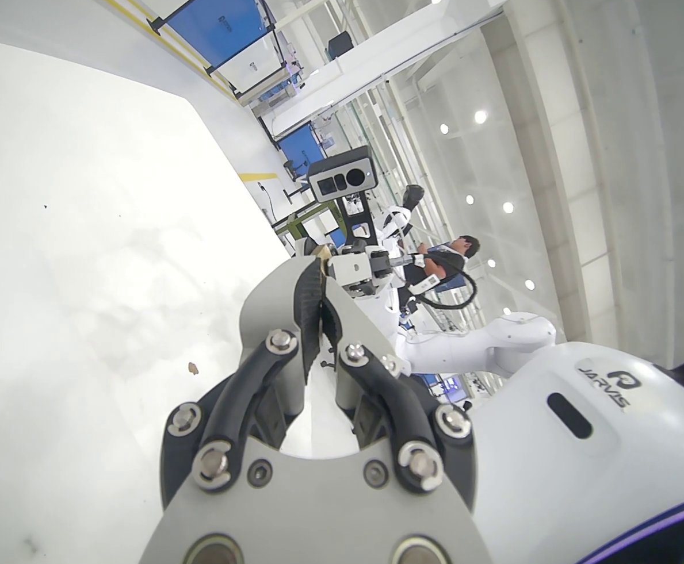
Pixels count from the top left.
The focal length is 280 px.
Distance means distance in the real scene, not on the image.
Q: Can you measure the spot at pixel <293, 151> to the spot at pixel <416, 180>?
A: ~2.52 m
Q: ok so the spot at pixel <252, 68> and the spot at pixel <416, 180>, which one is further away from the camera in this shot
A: Probably the spot at pixel <416, 180>.
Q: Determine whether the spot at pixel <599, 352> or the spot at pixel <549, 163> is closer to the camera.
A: Looks like the spot at pixel <599, 352>.
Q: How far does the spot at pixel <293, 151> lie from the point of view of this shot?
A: Roughly 5.12 m from the viewpoint.
